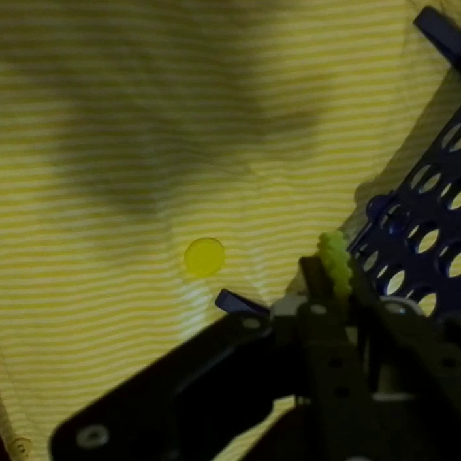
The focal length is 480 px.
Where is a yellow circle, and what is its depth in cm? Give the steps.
Location: (205, 251)
Opposite edges: (184, 257), (224, 257)
Apparent size = 224 - 184 = 40 px
Physical size ≈ 3.1 cm
Distance = focal length * physical size / apparent size = 480 * 3.1 / 40 = 37.2 cm
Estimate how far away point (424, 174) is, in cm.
33.9
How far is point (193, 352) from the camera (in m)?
0.11
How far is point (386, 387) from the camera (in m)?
0.12
